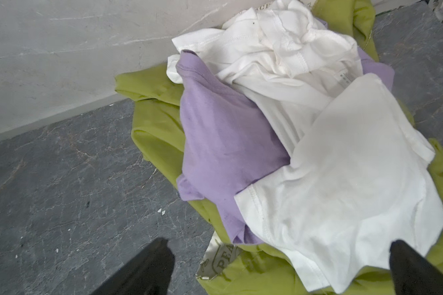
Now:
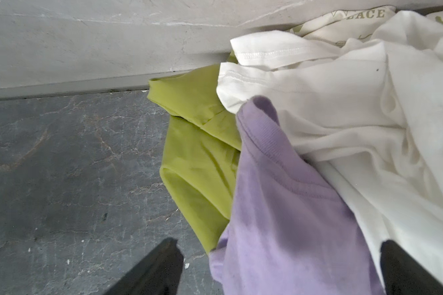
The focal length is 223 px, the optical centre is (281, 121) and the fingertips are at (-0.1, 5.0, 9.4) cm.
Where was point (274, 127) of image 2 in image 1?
[197, 59]
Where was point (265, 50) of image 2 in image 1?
[197, 41]
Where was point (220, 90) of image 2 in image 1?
[169, 72]
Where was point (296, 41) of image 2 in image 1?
[217, 32]
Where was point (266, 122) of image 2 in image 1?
[192, 57]
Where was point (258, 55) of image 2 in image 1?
[193, 45]
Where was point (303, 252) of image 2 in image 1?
[219, 113]
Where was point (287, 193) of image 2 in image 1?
[210, 92]
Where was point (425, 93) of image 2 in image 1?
[277, 27]
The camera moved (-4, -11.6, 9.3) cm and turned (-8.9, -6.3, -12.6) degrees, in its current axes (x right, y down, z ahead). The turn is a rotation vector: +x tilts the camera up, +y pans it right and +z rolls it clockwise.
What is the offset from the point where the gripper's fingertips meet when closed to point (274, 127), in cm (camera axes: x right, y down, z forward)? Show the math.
Same point in image 1: (197, 59)
Lens distortion: small
With the camera's turn undone = (197, 59) rotated by (8.9, 6.3, 12.6) degrees = (239, 7)
Disparity in y = 7 - 127 = -120 px
Pixels from centre = 7 - 121 = -114 px
Depth = (focal length * move down - pixels from centre * move ahead) / disparity = (223 * (-11.6) - (-114) * 9.3) / (-120) = (-2586.8 - (-1060.2)) / (-120) = -1526.6 / (-120) = 12.7 cm
Right of the camera = (x - centre x) * depth / focal length = (274 - 281) * 12.7 / 223 = -0.4 cm
Down from the camera = (y - centre y) * depth / focal length = (127 - 121) * 12.7 / 223 = 0.3 cm
Offset = (right, down, depth) - fingertips = (-0.4, 0.3, 12.7) - (-0.1, 5.0, 9.4) = (-0.3, -4.7, 3.3) cm
Would closing now pinch that exact spot? no
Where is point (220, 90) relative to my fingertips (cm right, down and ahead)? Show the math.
Same point in image 1: (169, 72)
Lens distortion: small
With the camera's turn undone = (169, 72) rotated by (8.9, 6.3, 12.6) degrees = (210, 16)
Disparity in y = 16 - 90 = -74 px
Pixels from centre = 16 - 121 = -105 px
Depth = (focal length * move down - pixels from centre * move ahead) / disparity = (223 * (-11.6) - (-105) * 9.3) / (-74) = (-2586.8 - (-976.5)) / (-74) = -1610.3 / (-74) = 21.8 cm
Right of the camera ~ -5.9 cm
Down from the camera ~ -2.8 cm
Offset = (right, down, depth) - fingertips = (-5.9, -2.8, 21.8) - (-0.1, 5.0, 9.4) = (-5.8, -7.8, 12.4) cm
Would closing now pinch that exact spot? no
